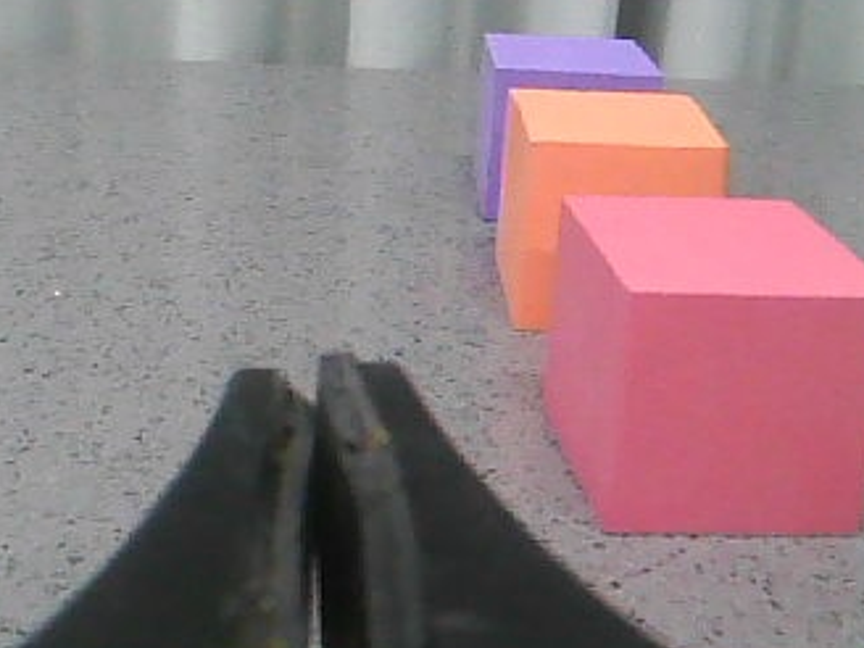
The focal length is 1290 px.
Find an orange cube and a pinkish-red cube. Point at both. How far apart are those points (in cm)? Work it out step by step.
Orange cube: pixel (575, 143), depth ≈ 37.8 cm
Pinkish-red cube: pixel (720, 341), depth ≈ 28.2 cm
Gap across the image ≈ 4.6 cm
Depth gap = 37.8 − 28.2 = 9.6 cm
Distance = √(gap across the image² + depth gap²) = √(4.6² + 9.6²) = 10.6 cm
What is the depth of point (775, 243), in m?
0.308
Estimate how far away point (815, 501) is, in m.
0.295
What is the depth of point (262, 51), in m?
0.729
